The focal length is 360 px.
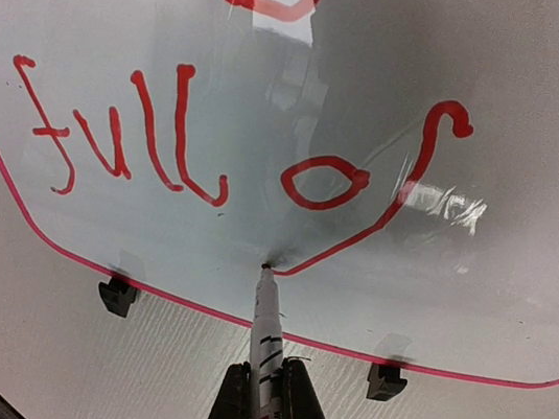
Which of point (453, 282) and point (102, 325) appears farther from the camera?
point (102, 325)

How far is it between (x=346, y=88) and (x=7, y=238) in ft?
0.910

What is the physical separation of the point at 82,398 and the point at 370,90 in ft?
0.941

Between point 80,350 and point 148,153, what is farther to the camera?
point 80,350

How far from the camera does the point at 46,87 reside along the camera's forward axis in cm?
10.5

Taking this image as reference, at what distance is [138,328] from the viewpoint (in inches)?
8.50

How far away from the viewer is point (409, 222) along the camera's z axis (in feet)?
0.350

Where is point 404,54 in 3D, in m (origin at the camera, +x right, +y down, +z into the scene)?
(0.028, -0.034, 0.071)

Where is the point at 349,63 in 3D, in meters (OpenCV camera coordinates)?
(0.016, -0.033, 0.077)

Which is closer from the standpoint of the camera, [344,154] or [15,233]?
[344,154]

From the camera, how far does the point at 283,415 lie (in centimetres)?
7.4

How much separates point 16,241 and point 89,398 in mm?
134

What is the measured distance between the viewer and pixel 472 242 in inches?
4.16

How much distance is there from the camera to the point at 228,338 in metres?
0.210

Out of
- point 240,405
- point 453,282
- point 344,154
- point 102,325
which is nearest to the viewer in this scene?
point 240,405

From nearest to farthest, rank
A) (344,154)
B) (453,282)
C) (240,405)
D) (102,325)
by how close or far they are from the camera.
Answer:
(240,405)
(344,154)
(453,282)
(102,325)

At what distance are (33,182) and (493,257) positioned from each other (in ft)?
0.668

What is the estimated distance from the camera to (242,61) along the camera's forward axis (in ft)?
0.273

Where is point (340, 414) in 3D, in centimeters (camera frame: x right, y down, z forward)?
(4.0, 13.2, 20.4)

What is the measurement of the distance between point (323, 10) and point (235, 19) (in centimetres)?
2.1

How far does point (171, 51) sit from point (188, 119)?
0.071ft

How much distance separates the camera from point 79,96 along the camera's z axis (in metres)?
0.104

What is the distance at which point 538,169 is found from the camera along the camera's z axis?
0.263ft
